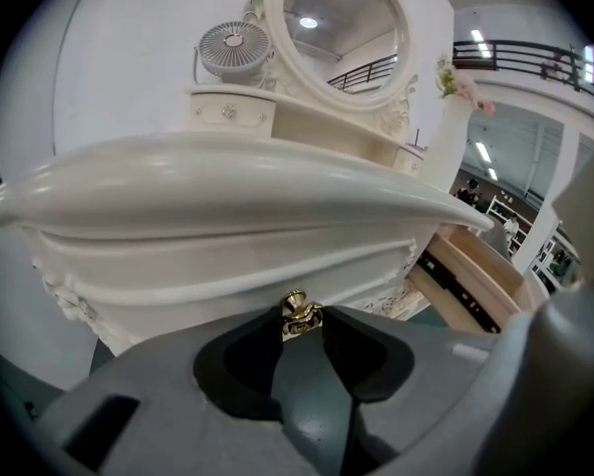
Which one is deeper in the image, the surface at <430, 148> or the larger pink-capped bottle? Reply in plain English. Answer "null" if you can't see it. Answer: null
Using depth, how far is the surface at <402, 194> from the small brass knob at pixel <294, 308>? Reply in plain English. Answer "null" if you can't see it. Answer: ~10.6 centimeters
